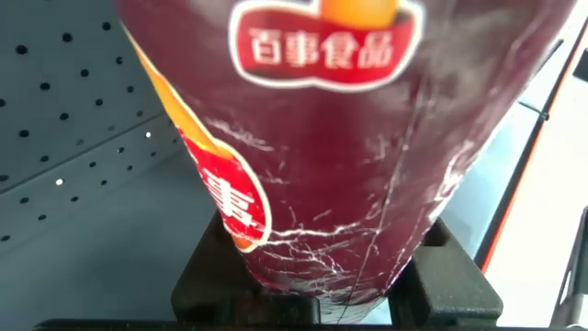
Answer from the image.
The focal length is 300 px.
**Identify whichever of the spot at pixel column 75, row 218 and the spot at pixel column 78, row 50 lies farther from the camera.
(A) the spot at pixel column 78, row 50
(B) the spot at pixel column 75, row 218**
(B) the spot at pixel column 75, row 218

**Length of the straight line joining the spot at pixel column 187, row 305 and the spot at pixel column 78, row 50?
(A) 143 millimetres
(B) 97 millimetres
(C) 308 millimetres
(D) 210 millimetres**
(D) 210 millimetres

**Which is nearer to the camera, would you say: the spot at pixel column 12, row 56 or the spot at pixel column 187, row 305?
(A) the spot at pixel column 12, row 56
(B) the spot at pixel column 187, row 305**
(B) the spot at pixel column 187, row 305

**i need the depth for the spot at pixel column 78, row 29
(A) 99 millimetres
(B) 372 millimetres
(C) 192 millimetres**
(C) 192 millimetres

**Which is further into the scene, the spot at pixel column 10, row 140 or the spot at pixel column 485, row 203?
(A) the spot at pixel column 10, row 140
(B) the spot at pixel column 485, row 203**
(B) the spot at pixel column 485, row 203

